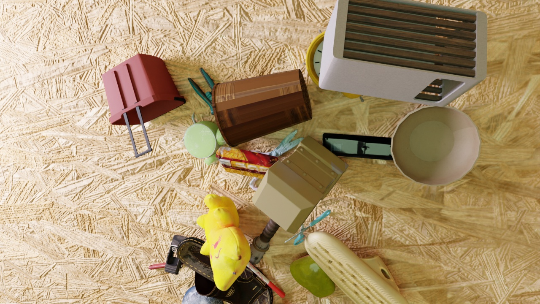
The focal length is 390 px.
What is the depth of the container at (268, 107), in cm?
76.5
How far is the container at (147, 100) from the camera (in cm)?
83.9
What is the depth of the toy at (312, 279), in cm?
86.4
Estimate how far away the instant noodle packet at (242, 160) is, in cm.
80.4
